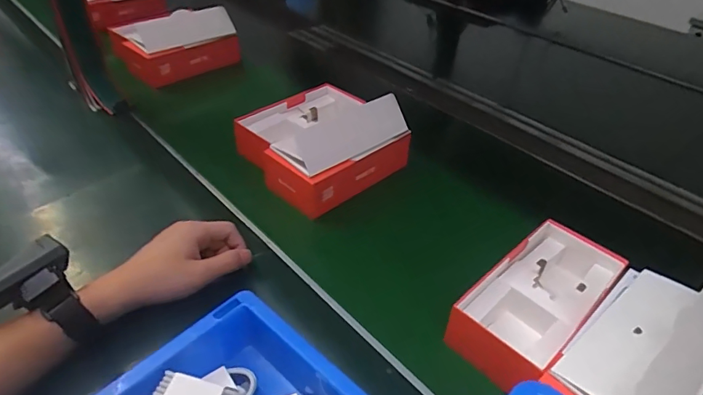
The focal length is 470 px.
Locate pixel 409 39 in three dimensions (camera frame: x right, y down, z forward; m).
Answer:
(0.184, -0.501, 1.479)

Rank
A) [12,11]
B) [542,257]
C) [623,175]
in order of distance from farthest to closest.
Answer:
[12,11] → [623,175] → [542,257]

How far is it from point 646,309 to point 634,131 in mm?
973

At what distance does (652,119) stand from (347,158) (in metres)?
0.972

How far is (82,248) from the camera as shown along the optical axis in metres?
0.589

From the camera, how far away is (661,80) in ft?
3.678

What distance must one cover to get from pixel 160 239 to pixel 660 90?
3.896 feet

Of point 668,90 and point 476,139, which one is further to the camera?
point 476,139

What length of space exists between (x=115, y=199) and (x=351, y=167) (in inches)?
12.03

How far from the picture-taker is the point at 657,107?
3.757 feet

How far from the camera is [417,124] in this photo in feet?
4.339

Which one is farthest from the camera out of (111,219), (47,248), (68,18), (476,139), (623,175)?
(476,139)

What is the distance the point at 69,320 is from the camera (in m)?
0.395

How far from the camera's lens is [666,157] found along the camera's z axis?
114.9 centimetres

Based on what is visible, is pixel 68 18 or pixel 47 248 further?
pixel 68 18

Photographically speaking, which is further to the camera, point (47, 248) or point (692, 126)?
point (692, 126)

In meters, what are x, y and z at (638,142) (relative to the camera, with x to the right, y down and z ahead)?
(0.733, -0.141, 1.196)

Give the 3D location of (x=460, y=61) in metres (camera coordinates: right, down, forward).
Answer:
(0.326, -0.405, 1.397)

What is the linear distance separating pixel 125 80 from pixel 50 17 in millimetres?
342

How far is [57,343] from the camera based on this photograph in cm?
39.0

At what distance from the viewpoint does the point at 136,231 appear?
59.4 cm

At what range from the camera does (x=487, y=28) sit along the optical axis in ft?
4.264

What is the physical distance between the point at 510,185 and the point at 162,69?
2.311ft
